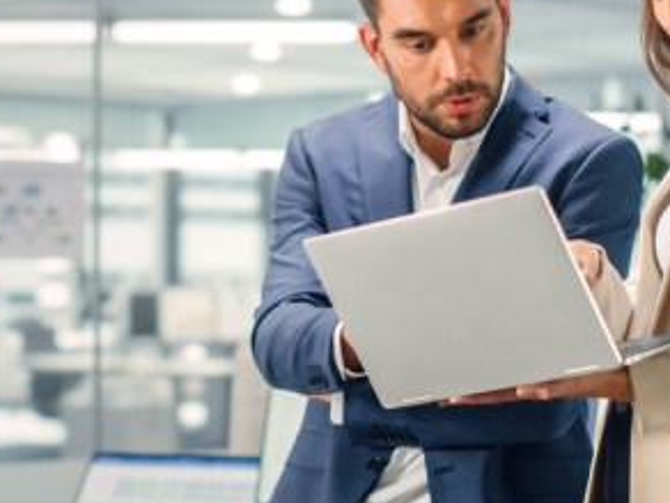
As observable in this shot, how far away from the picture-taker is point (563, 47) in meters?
6.10

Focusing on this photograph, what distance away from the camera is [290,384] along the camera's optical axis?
216cm

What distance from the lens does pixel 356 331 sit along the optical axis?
1.91 metres

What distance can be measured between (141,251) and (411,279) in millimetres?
3325

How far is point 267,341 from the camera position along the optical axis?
221 cm

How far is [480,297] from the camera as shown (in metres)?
1.81

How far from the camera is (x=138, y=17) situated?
520 cm

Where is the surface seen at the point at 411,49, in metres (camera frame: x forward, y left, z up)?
(2.18, -0.09, 0.23)

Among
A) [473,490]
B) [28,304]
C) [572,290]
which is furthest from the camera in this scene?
[28,304]

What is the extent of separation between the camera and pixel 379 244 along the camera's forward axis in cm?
184

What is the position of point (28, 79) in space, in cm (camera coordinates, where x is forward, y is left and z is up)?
(492, 79, 44)

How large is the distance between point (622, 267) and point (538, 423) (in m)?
0.24

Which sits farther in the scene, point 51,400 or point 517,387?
point 51,400

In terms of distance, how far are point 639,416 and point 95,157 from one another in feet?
11.2

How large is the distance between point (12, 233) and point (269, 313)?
108 inches

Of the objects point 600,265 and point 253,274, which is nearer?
point 600,265

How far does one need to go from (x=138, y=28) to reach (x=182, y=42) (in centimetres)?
14

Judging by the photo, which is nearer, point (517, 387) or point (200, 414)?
point (517, 387)

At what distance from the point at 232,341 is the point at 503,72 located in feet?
10.1

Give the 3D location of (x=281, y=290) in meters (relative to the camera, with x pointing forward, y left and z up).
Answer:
(2.28, 0.07, -0.05)

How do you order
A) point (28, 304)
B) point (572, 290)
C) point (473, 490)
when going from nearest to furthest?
1. point (572, 290)
2. point (473, 490)
3. point (28, 304)

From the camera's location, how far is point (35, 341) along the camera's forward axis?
16.2ft

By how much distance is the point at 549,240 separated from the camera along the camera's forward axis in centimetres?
174
